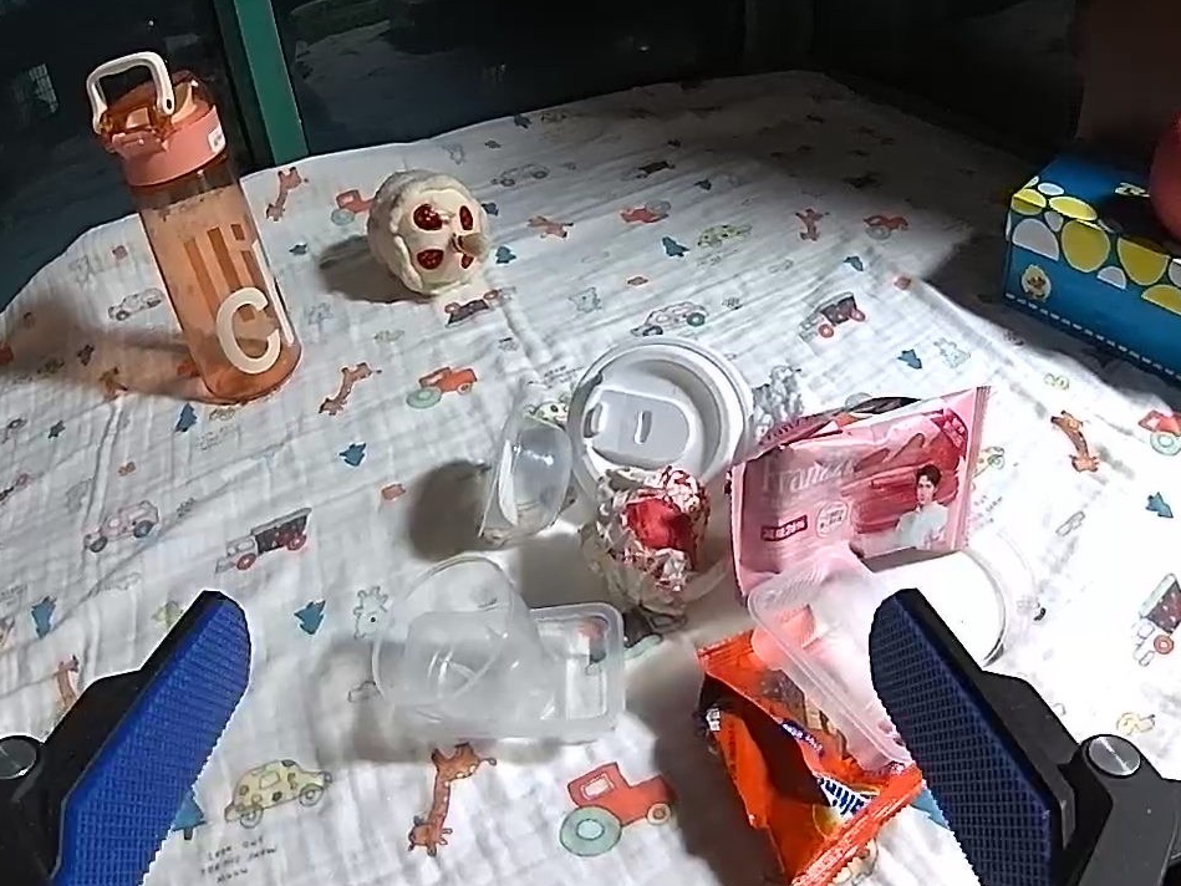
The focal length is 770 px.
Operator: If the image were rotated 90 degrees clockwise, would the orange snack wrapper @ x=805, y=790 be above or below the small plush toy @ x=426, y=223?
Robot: Below.
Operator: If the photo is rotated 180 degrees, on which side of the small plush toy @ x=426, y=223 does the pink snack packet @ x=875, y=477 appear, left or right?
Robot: Left.
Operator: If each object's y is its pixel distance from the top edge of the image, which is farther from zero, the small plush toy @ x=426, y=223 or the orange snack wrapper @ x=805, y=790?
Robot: The orange snack wrapper.
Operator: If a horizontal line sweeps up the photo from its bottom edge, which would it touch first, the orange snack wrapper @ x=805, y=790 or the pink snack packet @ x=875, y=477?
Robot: The orange snack wrapper.
